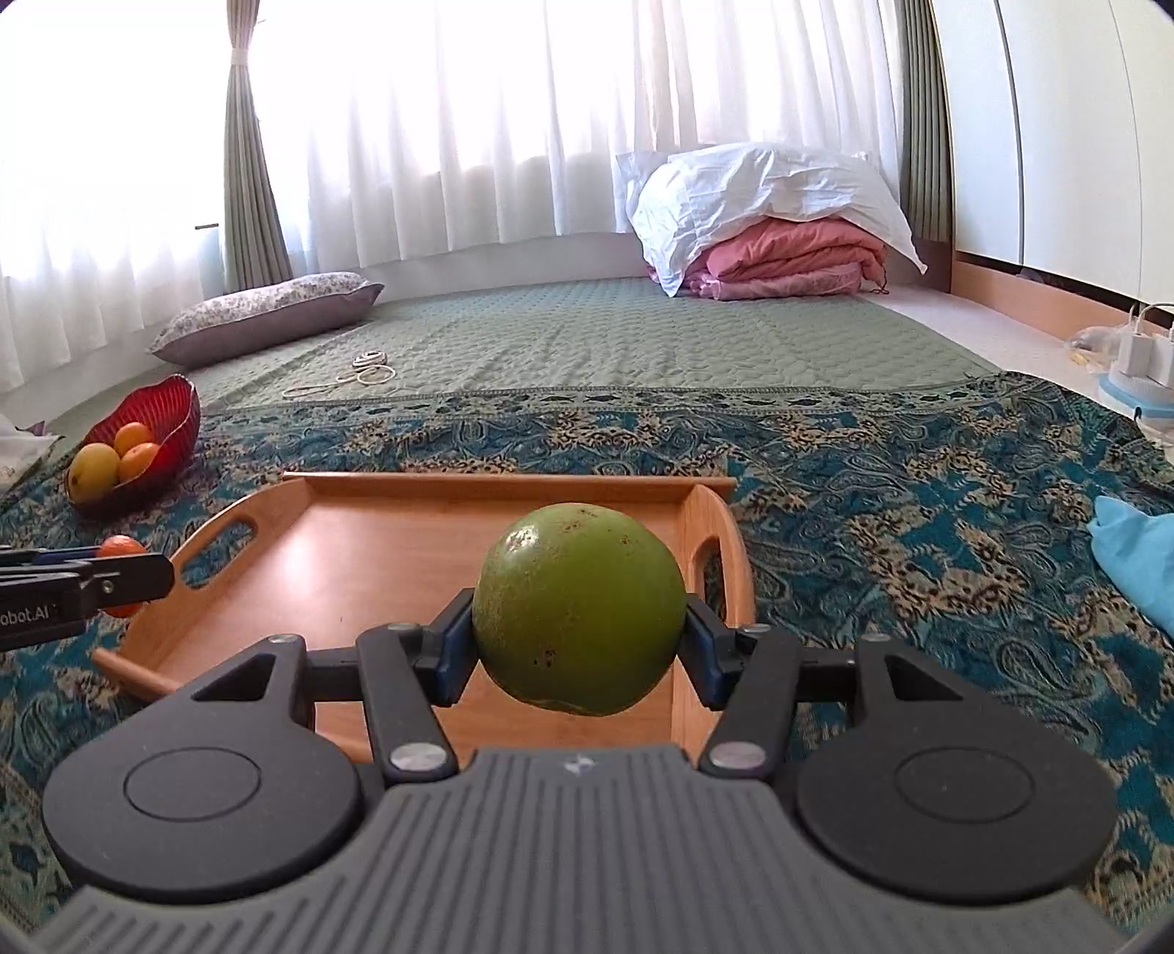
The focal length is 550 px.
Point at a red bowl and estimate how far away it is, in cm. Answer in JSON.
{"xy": [169, 405], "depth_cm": 57.1}
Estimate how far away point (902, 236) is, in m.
1.15
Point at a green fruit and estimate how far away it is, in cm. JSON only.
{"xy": [580, 597], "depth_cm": 10.8}
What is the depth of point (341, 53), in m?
1.30
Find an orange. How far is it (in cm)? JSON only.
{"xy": [140, 455], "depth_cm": 46.6}
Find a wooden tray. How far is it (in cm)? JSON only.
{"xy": [344, 555], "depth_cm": 35.5}
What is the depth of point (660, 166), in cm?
142.0
